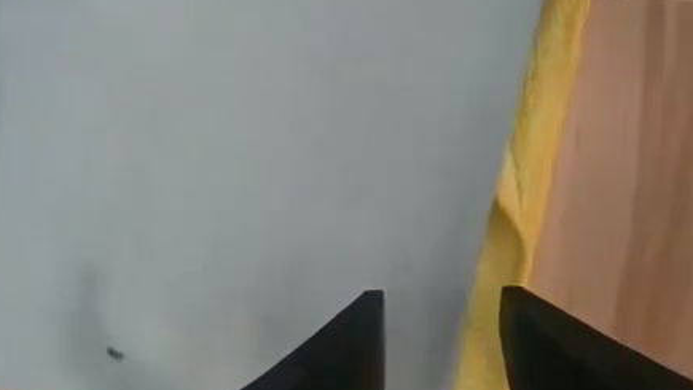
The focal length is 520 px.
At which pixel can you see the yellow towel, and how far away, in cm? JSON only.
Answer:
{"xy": [531, 202], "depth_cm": 12.9}

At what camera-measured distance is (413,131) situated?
0.139m

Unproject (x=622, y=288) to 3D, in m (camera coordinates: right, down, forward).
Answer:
(0.070, 0.024, 0.124)

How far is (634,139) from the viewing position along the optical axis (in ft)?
0.413

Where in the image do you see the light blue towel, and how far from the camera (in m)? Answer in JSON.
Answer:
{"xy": [230, 137], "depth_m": 0.150}

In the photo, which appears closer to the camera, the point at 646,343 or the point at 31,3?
the point at 646,343

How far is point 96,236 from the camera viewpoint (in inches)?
6.26

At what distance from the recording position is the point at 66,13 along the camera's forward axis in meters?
0.165

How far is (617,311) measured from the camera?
0.124 m

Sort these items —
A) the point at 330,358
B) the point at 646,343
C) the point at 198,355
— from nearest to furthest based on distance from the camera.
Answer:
1. the point at 330,358
2. the point at 646,343
3. the point at 198,355

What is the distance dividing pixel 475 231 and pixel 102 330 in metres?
0.114

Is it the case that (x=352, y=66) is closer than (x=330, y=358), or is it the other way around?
(x=330, y=358)

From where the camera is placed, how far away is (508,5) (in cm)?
13.5

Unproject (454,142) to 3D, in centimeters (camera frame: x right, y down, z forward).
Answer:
(2.9, -1.4, 13.6)

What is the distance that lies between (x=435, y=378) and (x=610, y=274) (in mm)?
53

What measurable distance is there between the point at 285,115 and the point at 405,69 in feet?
0.115

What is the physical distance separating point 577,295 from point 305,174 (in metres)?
0.079

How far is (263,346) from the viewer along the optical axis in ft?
0.474

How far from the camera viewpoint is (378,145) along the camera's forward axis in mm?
140
